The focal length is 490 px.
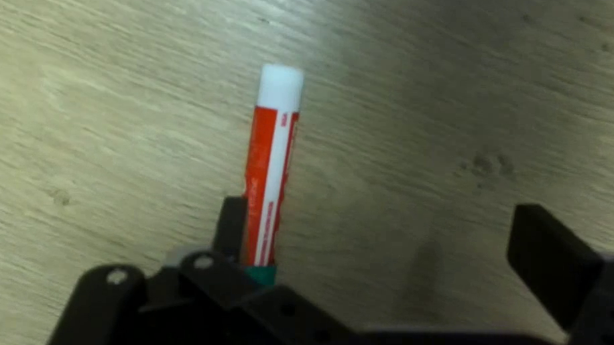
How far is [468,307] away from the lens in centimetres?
22.4

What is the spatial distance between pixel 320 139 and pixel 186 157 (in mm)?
58

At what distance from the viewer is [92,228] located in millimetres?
209

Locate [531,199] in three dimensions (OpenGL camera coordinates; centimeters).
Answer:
(9.6, -1.2, -21.9)

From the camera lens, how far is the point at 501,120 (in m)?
0.213

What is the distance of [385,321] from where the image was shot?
22.3 cm

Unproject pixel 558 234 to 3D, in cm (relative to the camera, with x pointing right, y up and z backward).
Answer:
(6.8, -1.7, -13.8)

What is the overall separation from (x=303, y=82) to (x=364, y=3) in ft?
0.133

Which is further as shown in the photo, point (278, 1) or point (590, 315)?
point (278, 1)

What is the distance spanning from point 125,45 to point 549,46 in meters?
0.176

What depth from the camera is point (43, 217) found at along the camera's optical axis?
0.681ft

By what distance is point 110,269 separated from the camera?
11.1 centimetres

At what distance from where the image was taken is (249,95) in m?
0.206

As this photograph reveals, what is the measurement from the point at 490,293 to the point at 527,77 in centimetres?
9.5

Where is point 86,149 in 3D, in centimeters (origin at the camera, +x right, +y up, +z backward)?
(-9.4, 1.0, -20.5)

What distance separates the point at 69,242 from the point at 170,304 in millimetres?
125

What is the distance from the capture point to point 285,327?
0.088 meters

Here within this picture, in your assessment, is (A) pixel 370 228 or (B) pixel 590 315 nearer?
(B) pixel 590 315

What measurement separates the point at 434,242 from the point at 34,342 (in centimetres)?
18.5

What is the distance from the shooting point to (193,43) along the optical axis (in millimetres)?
202
